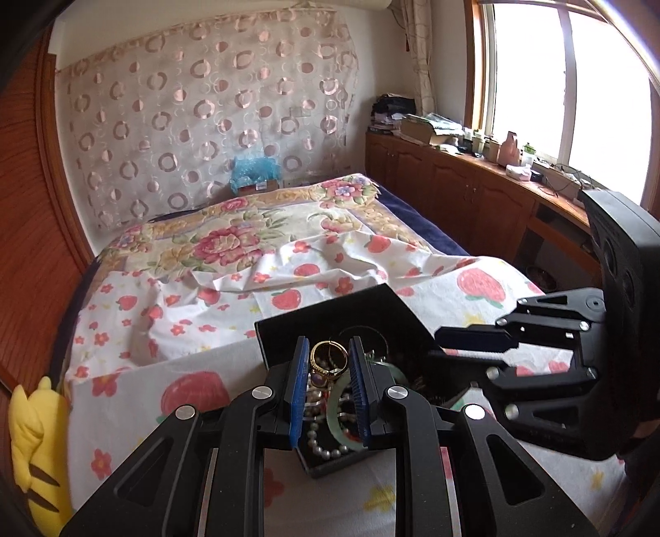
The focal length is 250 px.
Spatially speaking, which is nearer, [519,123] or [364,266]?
[364,266]

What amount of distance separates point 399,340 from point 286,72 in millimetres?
1968

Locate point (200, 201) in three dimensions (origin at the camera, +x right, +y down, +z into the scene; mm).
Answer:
(-993, -606, 1704)

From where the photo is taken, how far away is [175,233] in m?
0.997

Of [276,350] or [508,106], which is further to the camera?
[508,106]

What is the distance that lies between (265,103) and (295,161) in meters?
0.536

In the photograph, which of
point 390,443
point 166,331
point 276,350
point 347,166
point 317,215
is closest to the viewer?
point 390,443

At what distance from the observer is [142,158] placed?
4.210 ft

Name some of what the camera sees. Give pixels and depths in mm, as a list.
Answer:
- black box (396, 308): 225 mm
- bed (194, 359): 233 mm

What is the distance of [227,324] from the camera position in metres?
0.581

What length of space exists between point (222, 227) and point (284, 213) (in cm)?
28.5

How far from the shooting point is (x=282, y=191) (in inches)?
48.37

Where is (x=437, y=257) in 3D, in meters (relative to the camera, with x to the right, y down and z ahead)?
(0.275, -0.059, 0.603)

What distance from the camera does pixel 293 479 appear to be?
151 mm

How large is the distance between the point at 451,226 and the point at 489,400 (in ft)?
5.160

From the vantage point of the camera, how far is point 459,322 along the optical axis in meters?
0.269

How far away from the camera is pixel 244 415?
0.220 feet

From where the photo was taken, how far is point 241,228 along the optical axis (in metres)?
1.015
